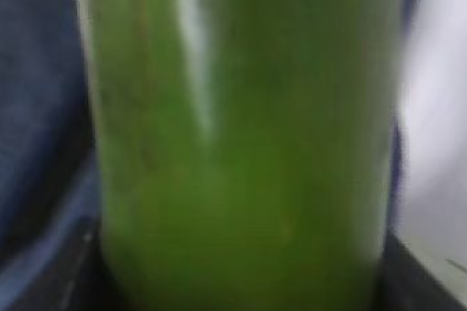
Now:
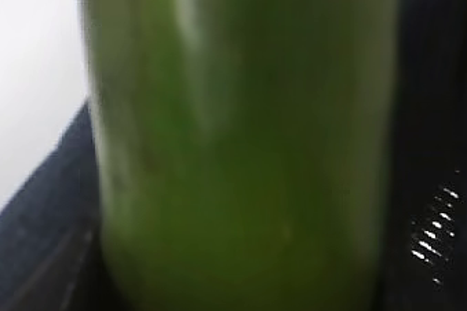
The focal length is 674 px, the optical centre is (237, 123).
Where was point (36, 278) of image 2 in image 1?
on the gripper
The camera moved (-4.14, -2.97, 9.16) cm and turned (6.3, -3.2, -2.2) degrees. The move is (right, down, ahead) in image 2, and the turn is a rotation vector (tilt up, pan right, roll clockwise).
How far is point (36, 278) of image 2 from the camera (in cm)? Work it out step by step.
In image 1: it moves with the camera, so can't triangulate
Depth by eye ≈ 9.5 cm
